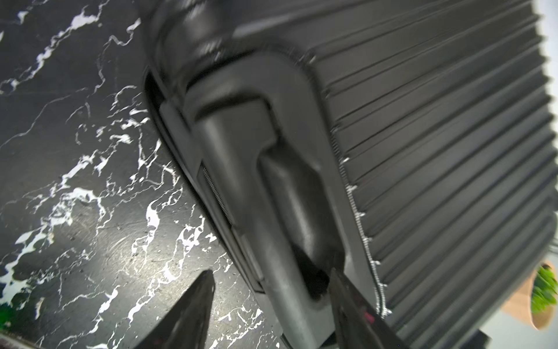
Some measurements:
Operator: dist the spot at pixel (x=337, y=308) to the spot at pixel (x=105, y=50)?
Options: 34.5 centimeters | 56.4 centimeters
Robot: 34.5 centimeters
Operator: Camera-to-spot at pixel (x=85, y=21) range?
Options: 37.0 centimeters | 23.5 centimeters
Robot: 23.5 centimeters
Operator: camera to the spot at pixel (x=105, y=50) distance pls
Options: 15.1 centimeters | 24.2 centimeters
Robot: 24.2 centimeters
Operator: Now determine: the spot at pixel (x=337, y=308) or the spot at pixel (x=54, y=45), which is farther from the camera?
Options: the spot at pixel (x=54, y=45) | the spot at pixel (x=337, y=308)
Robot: the spot at pixel (x=54, y=45)
